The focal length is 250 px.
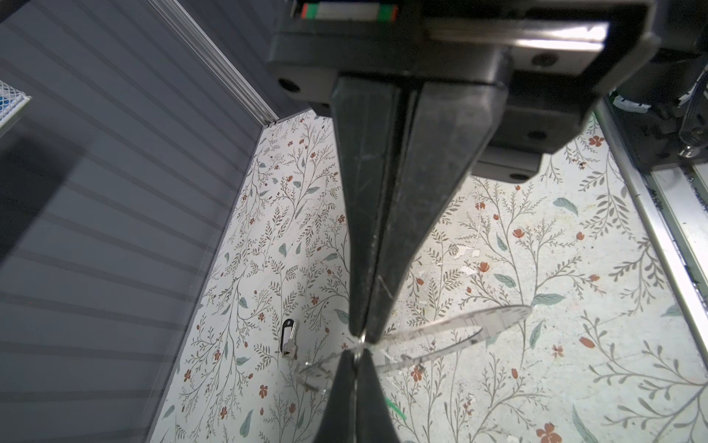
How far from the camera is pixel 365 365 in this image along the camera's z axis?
8.3 centimetres

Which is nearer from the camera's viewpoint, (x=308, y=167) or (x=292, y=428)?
(x=292, y=428)

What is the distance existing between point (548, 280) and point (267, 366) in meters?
0.397

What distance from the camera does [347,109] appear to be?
0.071 metres

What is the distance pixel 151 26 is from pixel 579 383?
0.902 meters

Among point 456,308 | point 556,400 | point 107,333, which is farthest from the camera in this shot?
point 107,333

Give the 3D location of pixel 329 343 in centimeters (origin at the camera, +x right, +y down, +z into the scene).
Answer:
(-3.6, 16.4, 35.7)

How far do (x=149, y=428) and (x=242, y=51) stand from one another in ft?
2.643

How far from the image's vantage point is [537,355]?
0.248 m

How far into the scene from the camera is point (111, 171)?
46.1cm

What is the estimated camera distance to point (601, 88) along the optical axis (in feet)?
0.221

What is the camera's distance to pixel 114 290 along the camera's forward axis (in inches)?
17.65

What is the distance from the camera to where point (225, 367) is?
426 millimetres

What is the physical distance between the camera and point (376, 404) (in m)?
0.068

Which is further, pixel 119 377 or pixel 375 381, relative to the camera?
pixel 119 377

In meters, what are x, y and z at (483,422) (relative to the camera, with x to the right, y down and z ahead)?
(0.128, 0.185, 0.245)

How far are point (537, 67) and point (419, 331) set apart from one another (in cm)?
28.3

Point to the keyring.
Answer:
(498,318)
